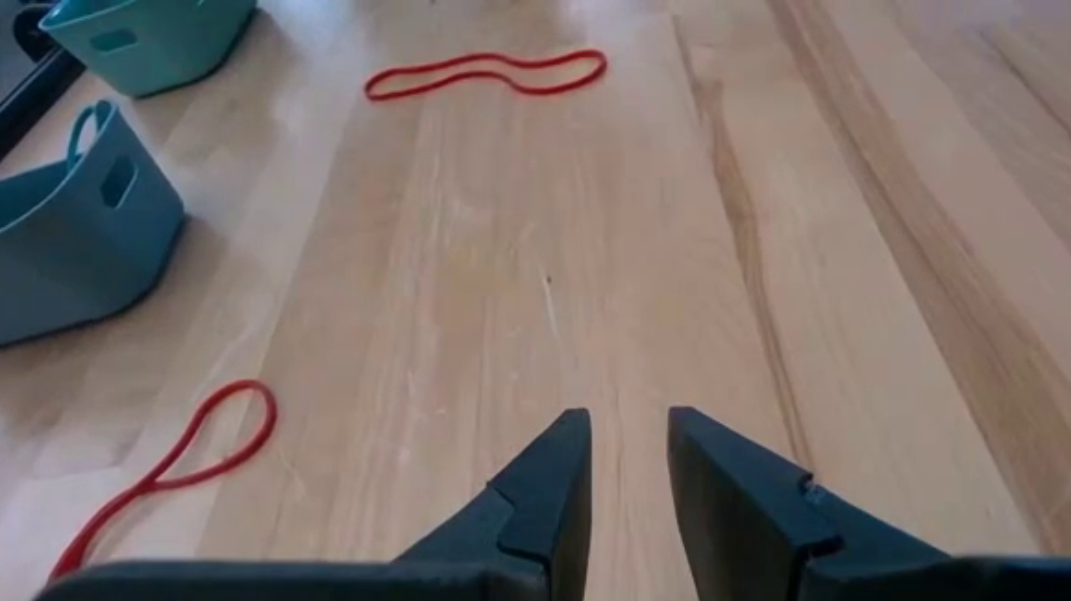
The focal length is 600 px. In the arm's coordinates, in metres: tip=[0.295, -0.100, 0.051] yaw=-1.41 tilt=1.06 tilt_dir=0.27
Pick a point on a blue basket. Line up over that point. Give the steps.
Blue basket: at (78, 222)
Spot straight below the gripper: (657, 559)
Gap right in the picture ~ -0.223 m
Gap up in the picture ~ 0.139 m
Picture right, in the arm's axes = (cos(yaw), sin(yaw)) = (cos(-1.41), sin(-1.41)) = (0.160, -0.987)
Picture up, in the arm's axes = (-sin(yaw), cos(yaw)) = (0.987, 0.160)
Move = gap right * picture right + gap up * picture up = -0.223 * (0.160, -0.987) + 0.139 * (0.987, 0.160) = (0.102, 0.242) m
Goal = tip + move = (0.295, -0.100) + (0.102, 0.242) = (0.397, 0.142) m
Length of the move = sqrt(0.102**2 + 0.242**2) = 0.263 m
Lined up before moving (within 0.02 m)? 0.263 >= 0.02, so no
